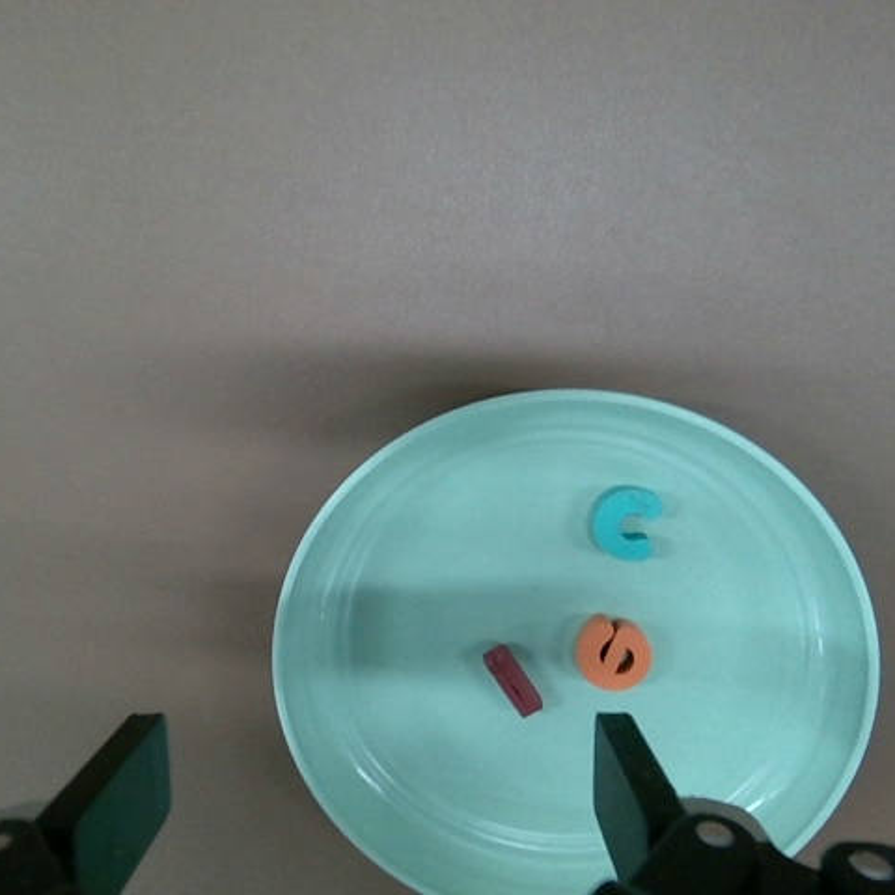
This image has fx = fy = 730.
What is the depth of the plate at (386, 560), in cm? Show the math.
True size ≈ 19.3 cm
Edges: (274, 695), (864, 584)
Size in the image = sqrt((864 - 274)^2 + (695 - 584)^2) = 600 px
Depth = focal length * true size / size in the image = 730 * 19.3 / 600 = 23.5 cm
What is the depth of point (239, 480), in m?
0.261
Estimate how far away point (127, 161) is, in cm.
24.0
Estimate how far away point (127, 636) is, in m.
0.278
